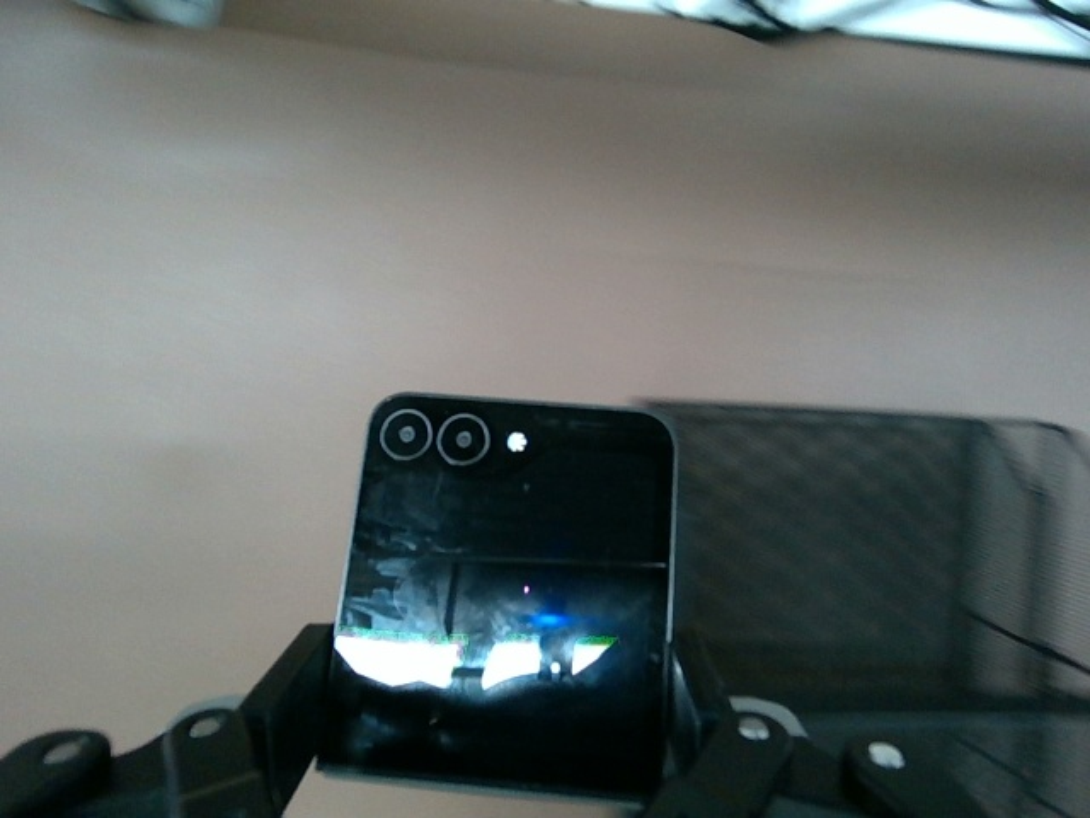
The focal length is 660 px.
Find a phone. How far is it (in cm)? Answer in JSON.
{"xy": [501, 631], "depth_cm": 14.2}
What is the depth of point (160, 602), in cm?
40.9
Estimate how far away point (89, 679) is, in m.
0.406
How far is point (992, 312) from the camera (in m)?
0.452
